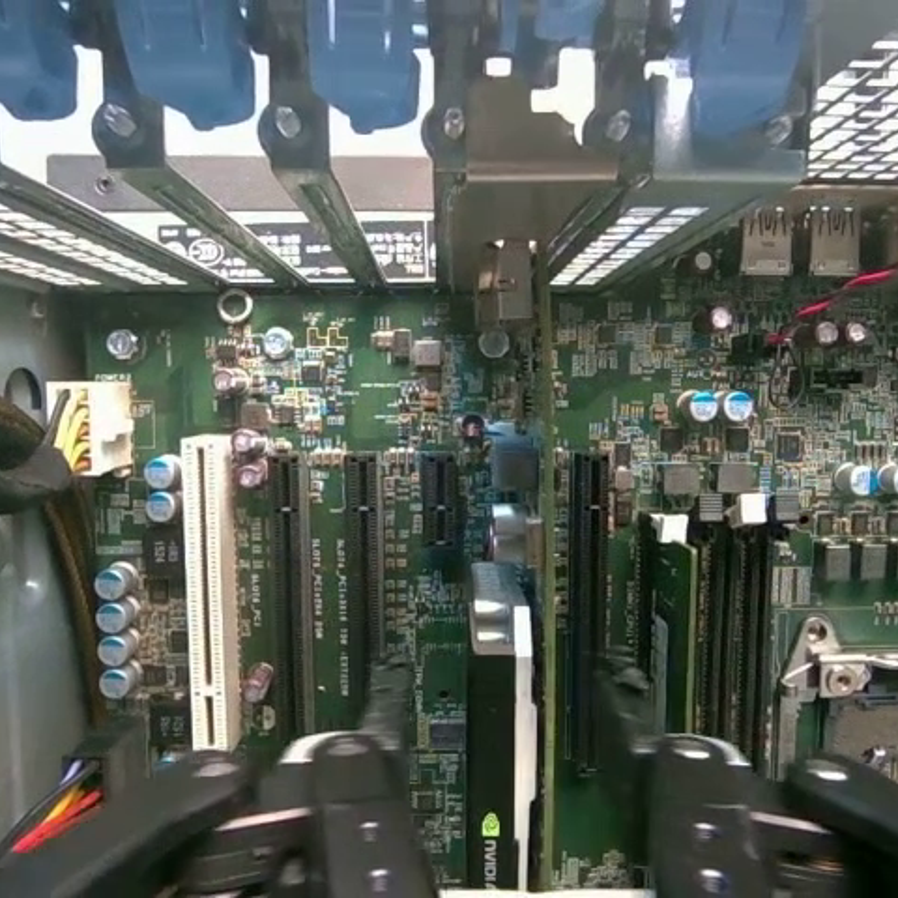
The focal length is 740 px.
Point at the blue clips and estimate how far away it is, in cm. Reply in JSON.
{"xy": [367, 58], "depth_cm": 7.9}
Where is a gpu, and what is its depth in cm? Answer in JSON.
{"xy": [504, 719], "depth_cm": 13.7}
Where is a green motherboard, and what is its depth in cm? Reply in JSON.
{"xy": [431, 373], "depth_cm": 20.1}
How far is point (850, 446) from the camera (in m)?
0.206
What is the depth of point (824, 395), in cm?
20.5
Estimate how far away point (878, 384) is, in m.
0.205
